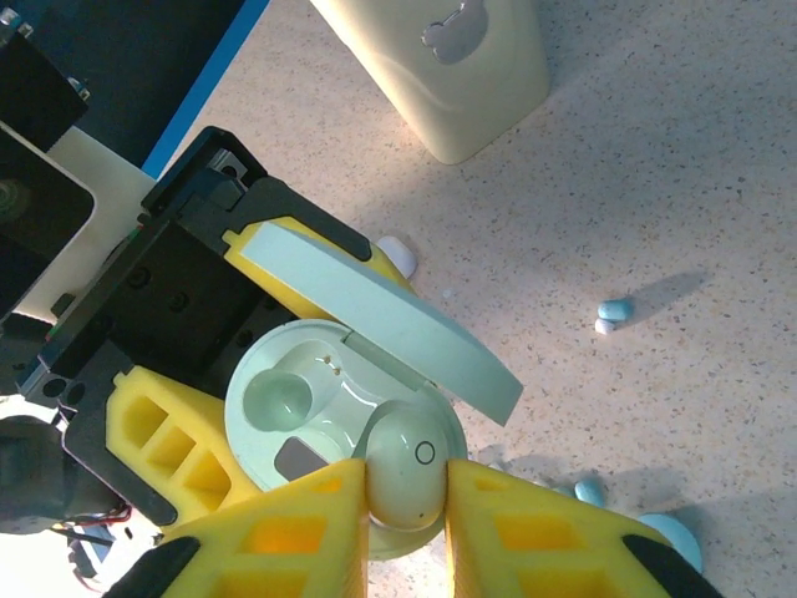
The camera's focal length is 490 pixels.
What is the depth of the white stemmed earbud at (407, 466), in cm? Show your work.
Actual size: about 2.2 cm
Edges: (407, 405), (407, 530)
Size in the image = 530 - 405 = 125 px
Distance from the camera = focal length * actual size / size in the image = 490 * 2.2 / 125 = 8.6 cm
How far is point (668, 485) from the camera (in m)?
0.296
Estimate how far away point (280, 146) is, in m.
0.548
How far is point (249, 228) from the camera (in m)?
0.128
